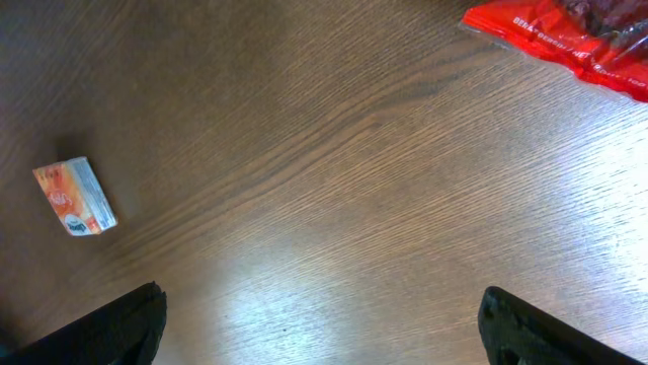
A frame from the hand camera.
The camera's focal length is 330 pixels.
In this photo, of the orange pack at (66,177) and the red snack packet at (585,34), the one closer to the camera is the red snack packet.
A gripper closing on the orange pack at (66,177) needs an opening of about 0.05 m.
The estimated distance from the orange pack at (66,177) to the red snack packet at (585,34) is 0.39 m.
The longest side of the orange pack at (66,177) is approximately 0.07 m.
